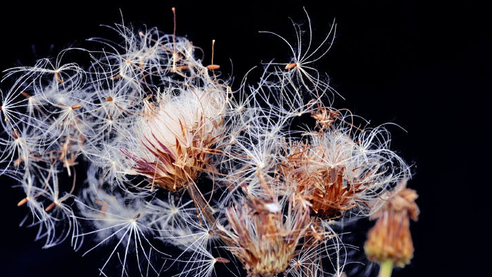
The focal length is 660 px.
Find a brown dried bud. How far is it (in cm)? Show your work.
Position in the image: (266, 234)
Endpoints: (229, 236), (306, 232)
Size in pixels = sqrt((306 - 229)**2 + (236 - 232)**2) = 77 px
Actual size ~ 1.4 cm
Depth = focal length * actual size / size in pixels = 660 * 1.4 / 77 = 12.0 cm
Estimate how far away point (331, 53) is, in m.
0.158
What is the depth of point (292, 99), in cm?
13.8
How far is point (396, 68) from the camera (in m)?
0.160
